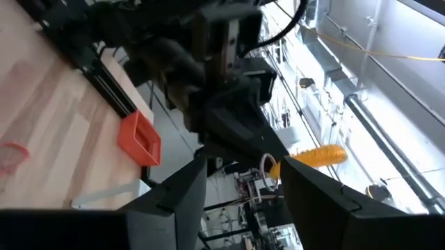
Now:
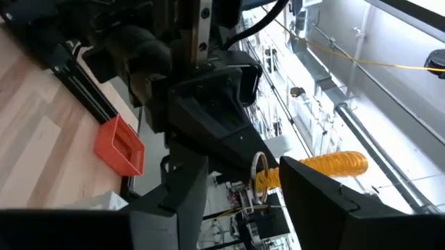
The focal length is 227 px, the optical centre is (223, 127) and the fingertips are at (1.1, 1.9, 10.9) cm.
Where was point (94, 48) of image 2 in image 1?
[130, 57]
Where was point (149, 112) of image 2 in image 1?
[188, 118]
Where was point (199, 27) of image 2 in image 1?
[227, 51]
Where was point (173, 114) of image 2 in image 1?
[208, 121]
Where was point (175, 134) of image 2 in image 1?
[208, 134]
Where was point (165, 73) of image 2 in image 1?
[199, 85]
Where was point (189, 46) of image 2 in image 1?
[218, 63]
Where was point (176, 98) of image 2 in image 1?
[212, 109]
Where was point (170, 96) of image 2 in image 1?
[207, 107]
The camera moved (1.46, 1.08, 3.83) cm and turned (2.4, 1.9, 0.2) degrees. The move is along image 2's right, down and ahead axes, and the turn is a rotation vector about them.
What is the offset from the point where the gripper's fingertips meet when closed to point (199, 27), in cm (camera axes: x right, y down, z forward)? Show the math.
Same point in image 1: (227, 51)
Lens distortion: small
With the camera's turn undone = (227, 51) rotated by (-2.4, -1.9, -0.2) degrees = (219, 61)
Shift in y = 61 - 27 = 34 px
Pixels from centre = 61 - 127 = -66 px
Depth = (focal length × move down - pixels from centre × move ahead) / shift = (227 × 1.08 - (-66) × 3.83) / 34 = (245.16 - (-252.78)) / 34 = 497.94 / 34 = 14.6 cm
Right of the camera = (x - centre x) × depth / focal length = (199 - 223) × 14.6 / 227 = -1.5 cm
Down from the camera = (y - centre y) × depth / focal length = (27 - 127) × 14.6 / 227 = -6.4 cm
From the fingertips = (right, down, depth) - fingertips = (-1.5, -6.4, 14.6) - (1.1, 1.9, 10.9) = (-2.6, -8.3, 3.7) cm
Between the fingers? no
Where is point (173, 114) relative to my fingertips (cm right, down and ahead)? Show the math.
Same point in image 1: (208, 121)
Lens distortion: small
With the camera's turn undone = (208, 121) rotated by (-2.4, -1.9, -0.2) degrees = (200, 131)
Shift in x = 200 - 173 = 27 px
Pixels from centre = 200 - 223 = -23 px
Depth = (focal length × move right - pixels from centre × move ahead) / shift = (227 × 1.46 - (-23) × 3.83) / 27 = (331.42 - (-88.09)) / 27 = 419.51 / 27 = 15.5 cm
Right of the camera = (x - centre x) × depth / focal length = (173 - 223) × 15.5 / 227 = -3.4 cm
Down from the camera = (y - centre y) × depth / focal length = (114 - 127) × 15.5 / 227 = -0.9 cm
From the fingertips = (right, down, depth) - fingertips = (-3.4, -0.9, 15.5) - (1.1, 1.9, 10.9) = (-4.5, -2.8, 4.6) cm
Between the fingers? no
